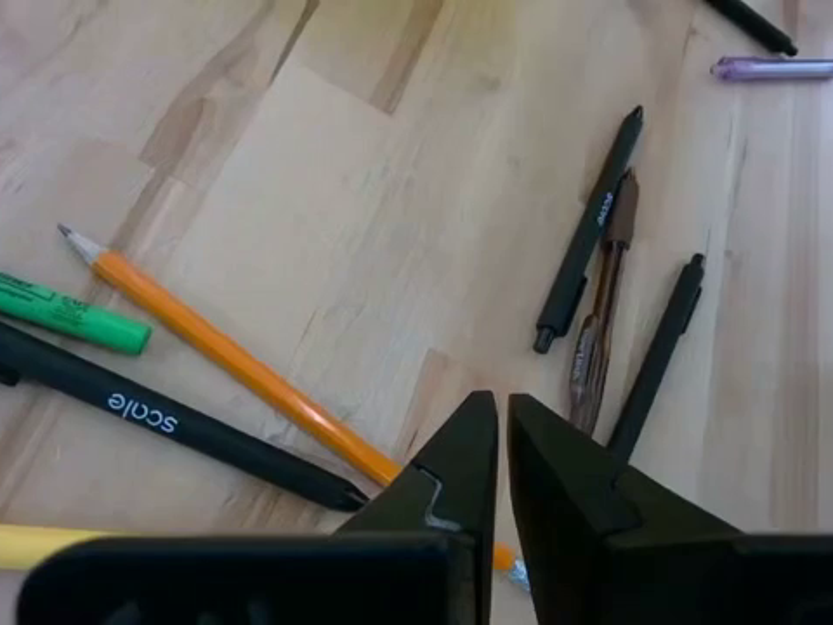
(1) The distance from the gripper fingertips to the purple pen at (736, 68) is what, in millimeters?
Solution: 314 mm
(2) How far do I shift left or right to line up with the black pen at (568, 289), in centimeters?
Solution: right 3.7 cm
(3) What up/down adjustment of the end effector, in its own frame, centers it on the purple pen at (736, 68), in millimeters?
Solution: up 82 mm
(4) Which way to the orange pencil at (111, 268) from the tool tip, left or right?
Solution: left
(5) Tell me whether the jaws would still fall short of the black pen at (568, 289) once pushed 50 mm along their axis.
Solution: yes
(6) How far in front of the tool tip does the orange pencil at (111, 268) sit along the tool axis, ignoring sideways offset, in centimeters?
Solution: 5.7 cm
